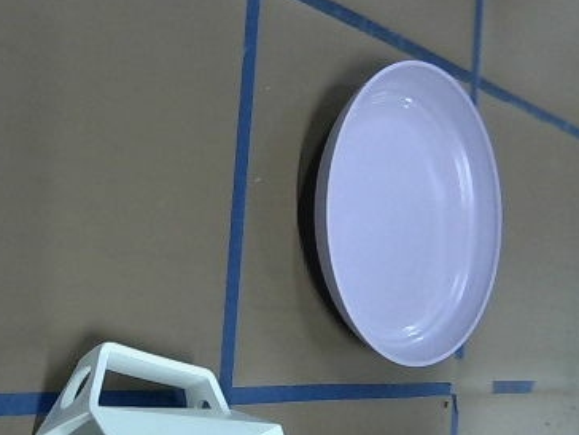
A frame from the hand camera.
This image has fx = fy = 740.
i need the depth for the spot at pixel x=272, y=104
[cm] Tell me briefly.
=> The spot at pixel x=272, y=104 has a depth from the camera of 42.9 cm.
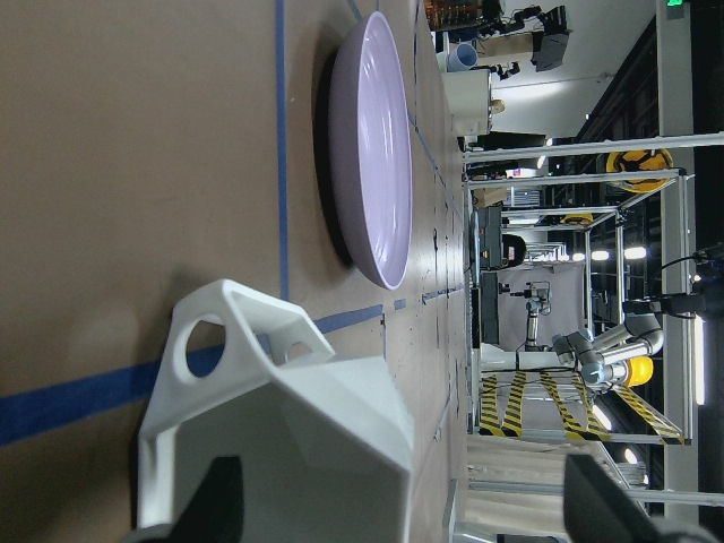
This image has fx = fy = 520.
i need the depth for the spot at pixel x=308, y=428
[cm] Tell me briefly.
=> The spot at pixel x=308, y=428 has a depth from the camera of 14.1 cm.
